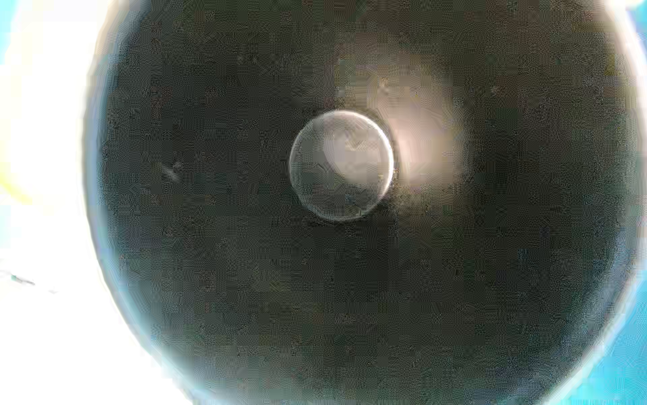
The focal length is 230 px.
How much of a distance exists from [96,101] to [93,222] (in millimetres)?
20

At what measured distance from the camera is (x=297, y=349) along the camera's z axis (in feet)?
0.226

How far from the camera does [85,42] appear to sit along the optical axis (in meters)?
0.173

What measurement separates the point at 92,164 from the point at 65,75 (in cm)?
22.0

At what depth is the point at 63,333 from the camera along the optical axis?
17.7 centimetres

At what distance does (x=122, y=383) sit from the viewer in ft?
0.577

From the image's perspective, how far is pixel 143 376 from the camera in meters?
0.176

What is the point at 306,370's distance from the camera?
65 millimetres

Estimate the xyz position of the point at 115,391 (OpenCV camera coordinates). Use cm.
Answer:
(-16.3, 14.8, 17.6)

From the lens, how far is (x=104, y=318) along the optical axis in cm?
17.6

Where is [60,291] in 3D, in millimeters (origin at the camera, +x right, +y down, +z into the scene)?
(-206, 76, 176)

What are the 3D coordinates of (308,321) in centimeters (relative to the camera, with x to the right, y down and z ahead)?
(-0.6, 4.3, 7.8)

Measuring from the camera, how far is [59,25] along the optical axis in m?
0.172

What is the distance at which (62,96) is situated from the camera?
0.574ft
